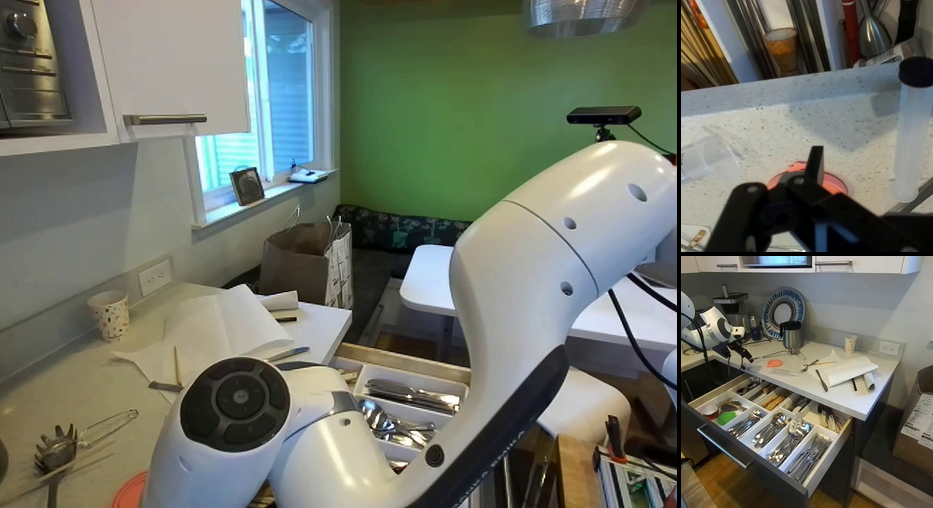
depth from camera for the orange lid at x=835, y=181
Round it. Use a full sentence. From the viewpoint of this photo, the orange lid at x=835, y=181 is 11 inches away.
How far off is the black end cap at x=920, y=72 from the orange lid at x=835, y=181? Round it. Use a full sentence. The black end cap at x=920, y=72 lies at a distance from the orange lid at x=835, y=181 of about 6 inches.
Could you estimate how far the black end cap at x=920, y=72 is from the camera? Round it. Use a full sentence. From the viewpoint of this photo, the black end cap at x=920, y=72 is 6 inches away.
